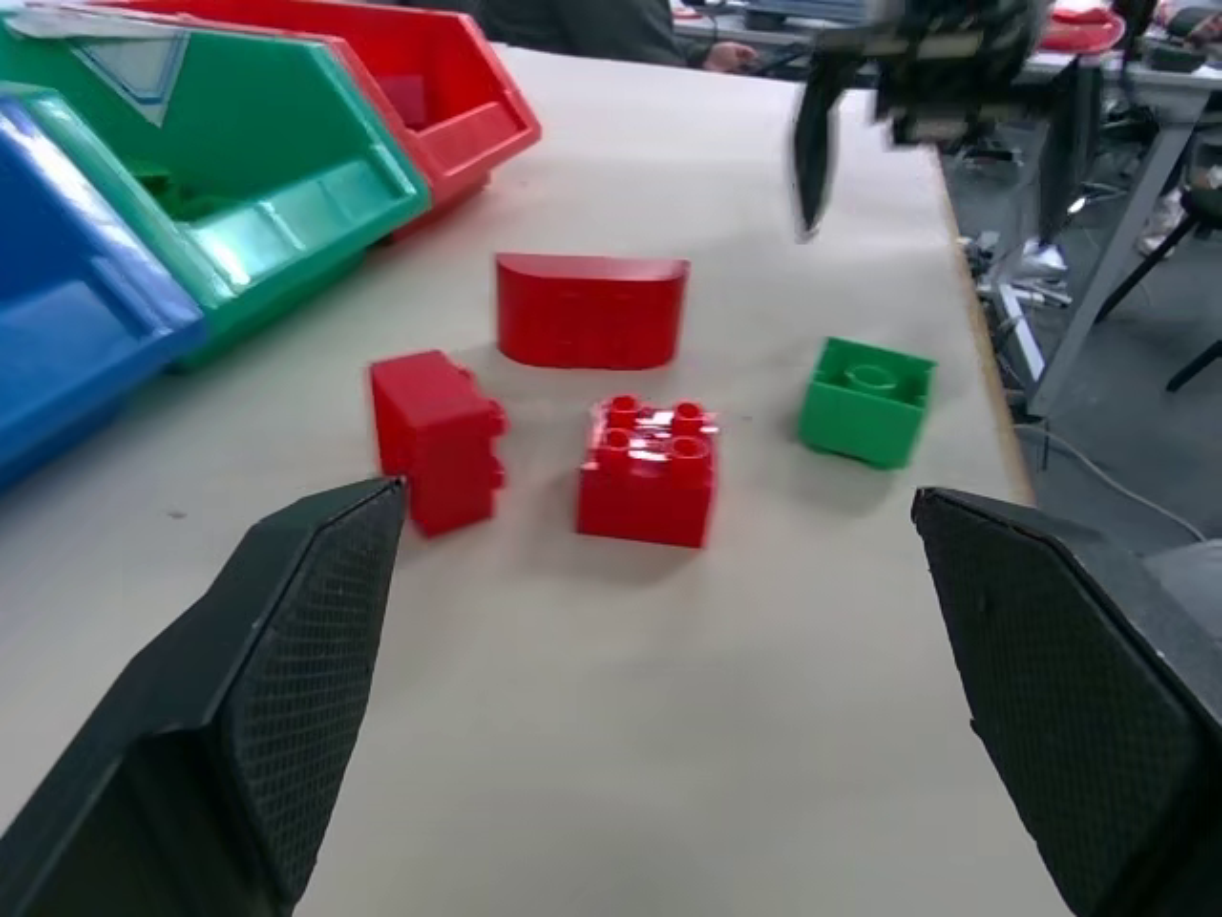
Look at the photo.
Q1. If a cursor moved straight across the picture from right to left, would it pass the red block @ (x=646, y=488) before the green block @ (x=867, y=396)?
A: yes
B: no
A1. B: no

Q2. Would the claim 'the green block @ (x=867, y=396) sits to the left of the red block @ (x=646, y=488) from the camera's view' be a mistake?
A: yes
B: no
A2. A: yes

